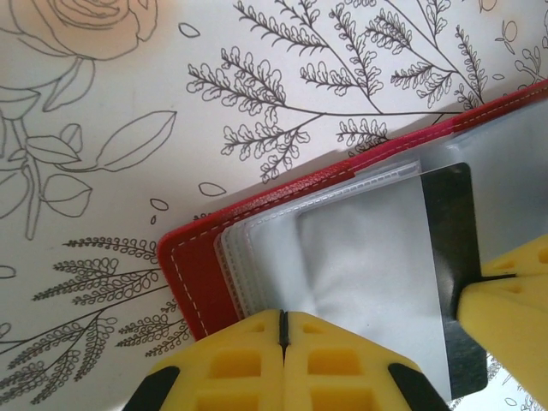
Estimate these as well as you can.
Measured at the fingertips, my distance to the grey leaf located at 132,145 is 6.2cm.
The lateral move that lines the hand up with the red folding card holder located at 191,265 is 2.3cm left.
Relative to the camera, the red folding card holder sits at a depth of 8.4cm.
In the gripper's camera frame, the direction toward the red folding card holder is up.
